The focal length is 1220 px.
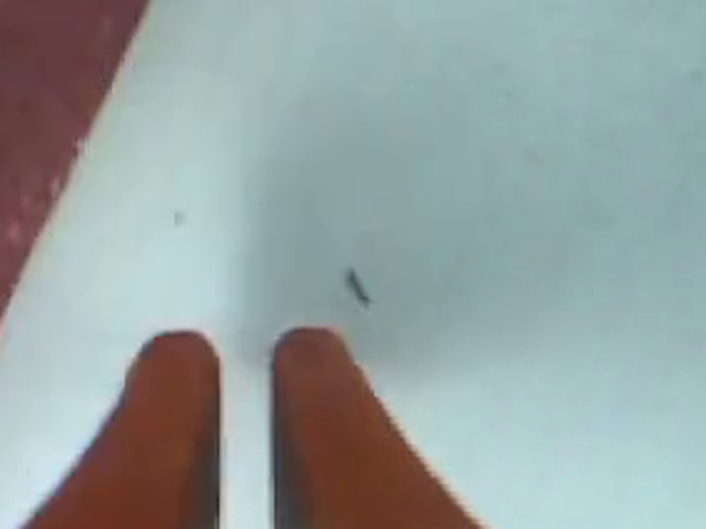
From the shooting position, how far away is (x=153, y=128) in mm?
140

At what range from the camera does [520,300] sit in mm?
136

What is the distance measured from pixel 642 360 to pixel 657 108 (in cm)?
2.7

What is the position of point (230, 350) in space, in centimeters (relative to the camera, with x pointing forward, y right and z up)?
(13.9, -1.4, -1.0)

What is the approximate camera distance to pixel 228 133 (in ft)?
0.458

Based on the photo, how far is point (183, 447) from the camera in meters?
0.095

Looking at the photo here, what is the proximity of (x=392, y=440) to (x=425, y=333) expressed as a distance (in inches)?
1.61

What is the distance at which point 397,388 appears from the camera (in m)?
0.137

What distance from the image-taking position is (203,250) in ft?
0.458

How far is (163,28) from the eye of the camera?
5.50 inches

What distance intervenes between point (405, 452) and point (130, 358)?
5.3 centimetres

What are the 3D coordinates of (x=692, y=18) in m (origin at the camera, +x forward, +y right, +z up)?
(0.136, 0.037, 0.027)

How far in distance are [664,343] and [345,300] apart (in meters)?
0.033

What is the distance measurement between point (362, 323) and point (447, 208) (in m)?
0.016

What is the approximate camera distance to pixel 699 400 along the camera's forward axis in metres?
0.134

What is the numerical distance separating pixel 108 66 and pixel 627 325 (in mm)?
63

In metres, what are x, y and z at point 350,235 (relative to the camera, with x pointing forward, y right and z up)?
(0.138, 0.000, 0.003)

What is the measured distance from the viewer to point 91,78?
0.132 m
